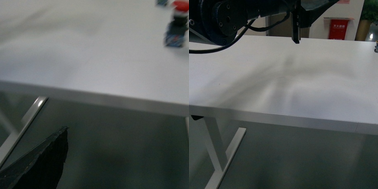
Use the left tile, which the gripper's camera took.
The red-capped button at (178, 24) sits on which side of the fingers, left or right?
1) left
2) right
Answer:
2)
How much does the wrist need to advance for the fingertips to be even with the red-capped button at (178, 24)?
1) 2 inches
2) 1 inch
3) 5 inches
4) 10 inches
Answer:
4)
